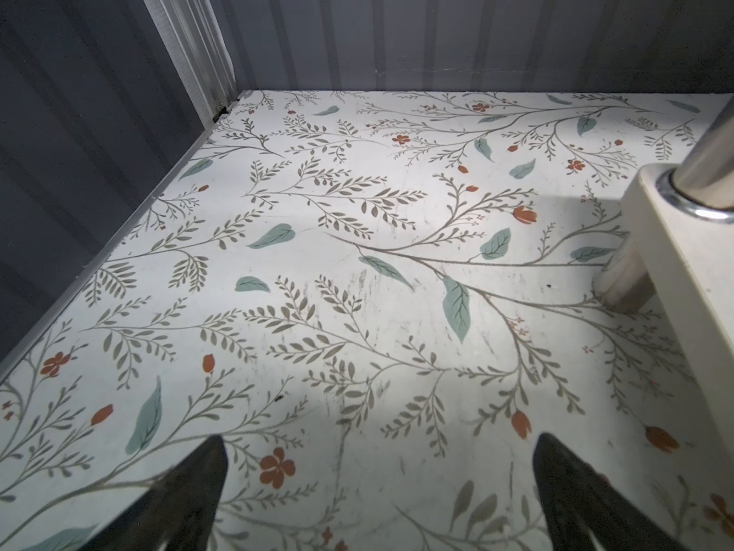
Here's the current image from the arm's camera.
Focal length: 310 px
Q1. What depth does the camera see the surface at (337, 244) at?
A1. ~8.2 in

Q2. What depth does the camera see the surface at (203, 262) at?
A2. ~8.2 in

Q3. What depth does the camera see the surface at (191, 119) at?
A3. ~15.4 in

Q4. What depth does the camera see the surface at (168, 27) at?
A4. ~13.5 in

